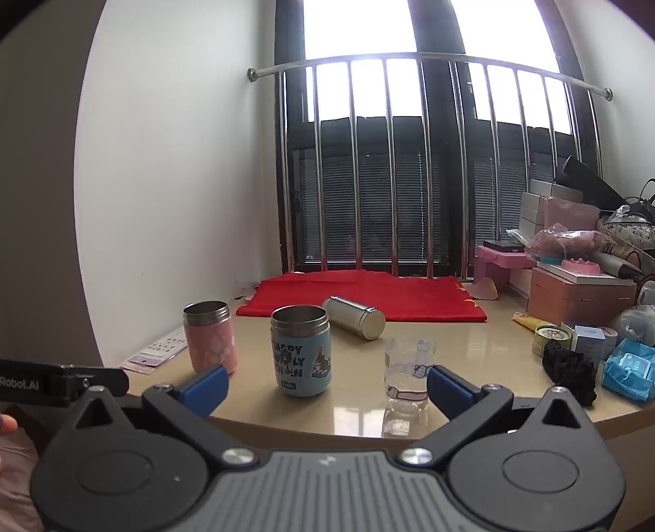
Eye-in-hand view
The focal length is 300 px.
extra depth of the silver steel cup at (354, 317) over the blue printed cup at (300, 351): 22 cm
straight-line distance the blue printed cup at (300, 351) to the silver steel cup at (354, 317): 24 cm
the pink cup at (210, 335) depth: 44 cm
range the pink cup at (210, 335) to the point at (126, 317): 26 cm
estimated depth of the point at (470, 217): 106 cm
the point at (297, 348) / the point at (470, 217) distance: 97 cm
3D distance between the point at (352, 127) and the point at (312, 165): 23 cm
